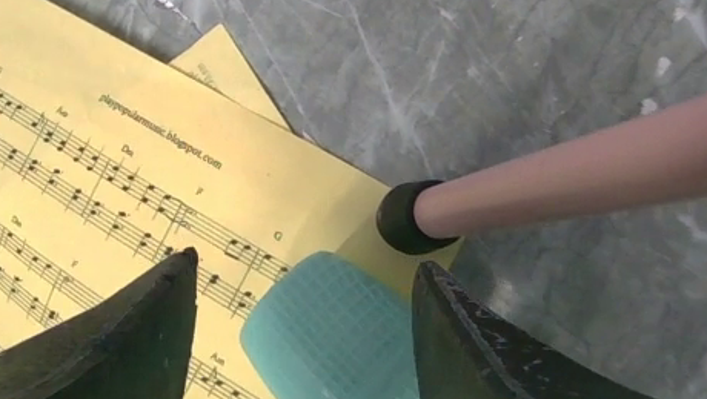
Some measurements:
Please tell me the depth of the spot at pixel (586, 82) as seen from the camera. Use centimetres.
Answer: 17.5 cm.
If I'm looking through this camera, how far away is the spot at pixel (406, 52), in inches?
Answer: 7.6 in.
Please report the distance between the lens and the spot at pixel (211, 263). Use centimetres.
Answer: 20.5 cm.
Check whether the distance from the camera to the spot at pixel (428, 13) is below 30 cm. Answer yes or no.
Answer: Yes.
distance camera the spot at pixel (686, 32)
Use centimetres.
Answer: 16.5 cm.
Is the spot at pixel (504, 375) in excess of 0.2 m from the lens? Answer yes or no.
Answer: No.
